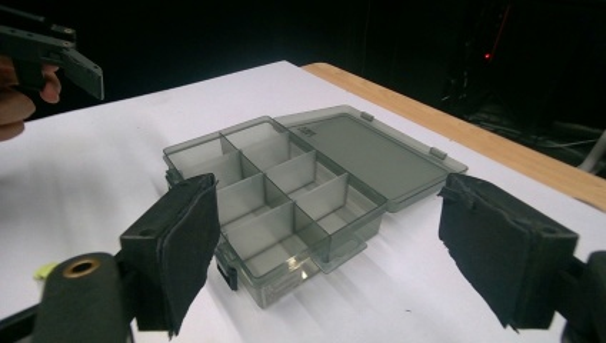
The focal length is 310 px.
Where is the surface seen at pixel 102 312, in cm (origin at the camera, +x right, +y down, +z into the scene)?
(-3.1, 2.2, 4.8)

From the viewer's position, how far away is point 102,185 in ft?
1.123

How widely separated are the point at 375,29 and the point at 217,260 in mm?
1431

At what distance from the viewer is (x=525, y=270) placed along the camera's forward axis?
0.212 ft

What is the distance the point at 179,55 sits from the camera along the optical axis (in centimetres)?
85.2

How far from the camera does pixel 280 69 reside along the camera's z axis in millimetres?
625

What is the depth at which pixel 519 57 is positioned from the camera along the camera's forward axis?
4.958 ft

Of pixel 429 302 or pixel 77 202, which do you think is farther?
pixel 77 202

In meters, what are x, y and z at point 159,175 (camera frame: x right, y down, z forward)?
(-0.165, 0.004, 0.356)

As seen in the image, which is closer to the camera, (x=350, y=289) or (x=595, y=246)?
(x=350, y=289)

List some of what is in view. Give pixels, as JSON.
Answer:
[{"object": "box", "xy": [286, 193]}]

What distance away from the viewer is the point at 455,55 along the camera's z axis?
1.486 meters

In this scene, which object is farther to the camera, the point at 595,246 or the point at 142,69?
the point at 142,69

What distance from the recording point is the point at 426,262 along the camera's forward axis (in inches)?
10.28

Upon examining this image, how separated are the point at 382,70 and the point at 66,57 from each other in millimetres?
1513

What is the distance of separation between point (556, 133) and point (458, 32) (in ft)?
2.602

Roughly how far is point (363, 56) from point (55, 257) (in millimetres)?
1415

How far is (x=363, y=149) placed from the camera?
394 millimetres
